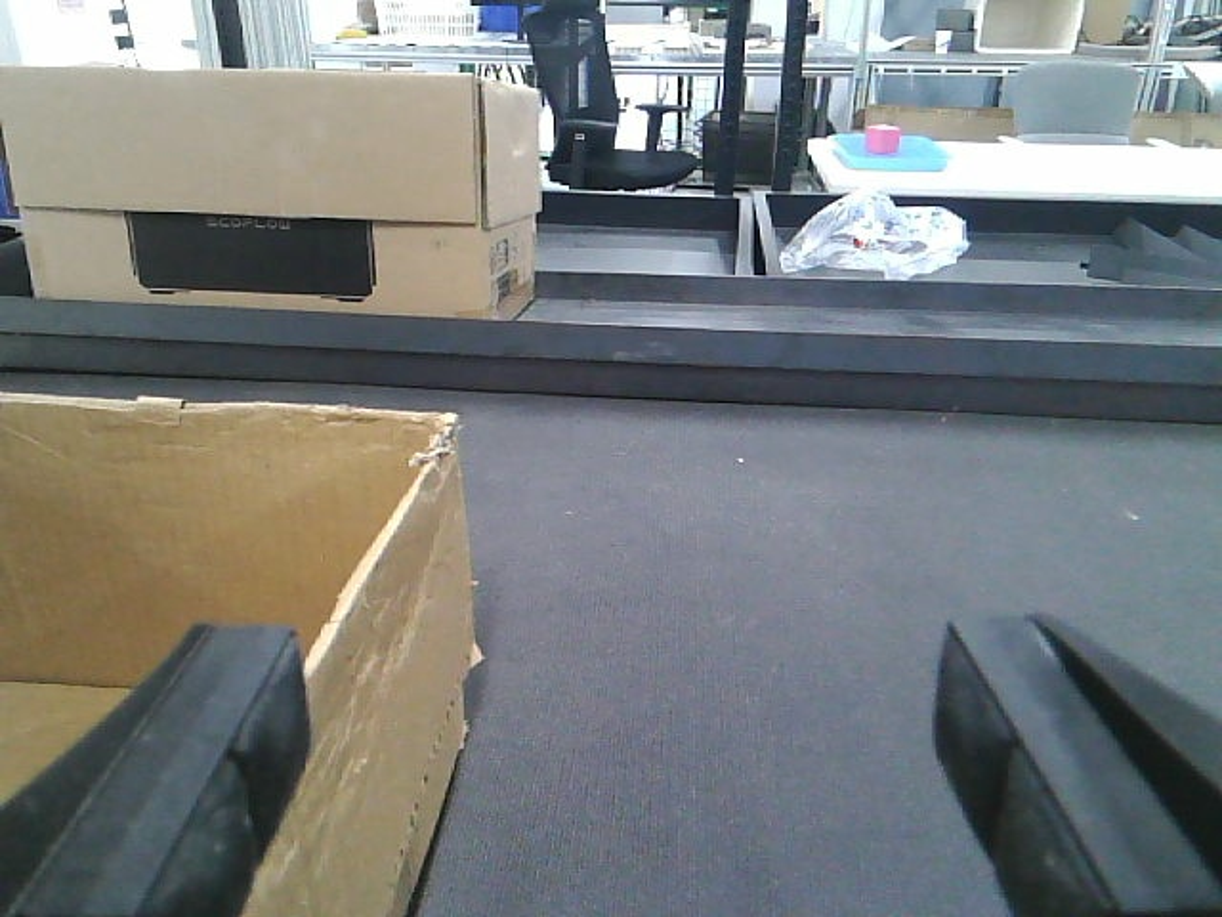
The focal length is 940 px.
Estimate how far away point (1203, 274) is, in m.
1.405
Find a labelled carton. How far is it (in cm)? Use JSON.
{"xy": [268, 184], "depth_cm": 87.2}
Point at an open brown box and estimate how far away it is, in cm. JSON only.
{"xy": [191, 535], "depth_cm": 49.1}
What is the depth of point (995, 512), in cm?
73.0
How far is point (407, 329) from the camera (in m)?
0.902
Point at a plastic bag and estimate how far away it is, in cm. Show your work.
Location: (877, 232)
Endpoints: (798, 230), (969, 239)
Span in pixels = √((969 - 798)² + (239 - 230)²) = 171 px
Actual span ≈ 27.7 cm
Depth = focal length × actual span / span in pixels = 940 × 27.7 / 171 = 152.3 cm
